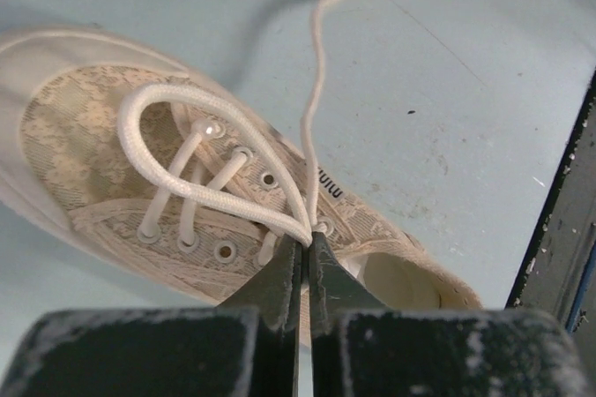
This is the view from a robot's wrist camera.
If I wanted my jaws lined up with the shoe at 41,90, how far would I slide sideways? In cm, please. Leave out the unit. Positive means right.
-10
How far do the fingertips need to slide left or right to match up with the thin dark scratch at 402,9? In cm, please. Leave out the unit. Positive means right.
+6
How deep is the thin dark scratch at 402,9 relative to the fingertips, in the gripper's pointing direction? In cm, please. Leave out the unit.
18
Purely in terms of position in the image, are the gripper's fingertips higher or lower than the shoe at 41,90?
lower
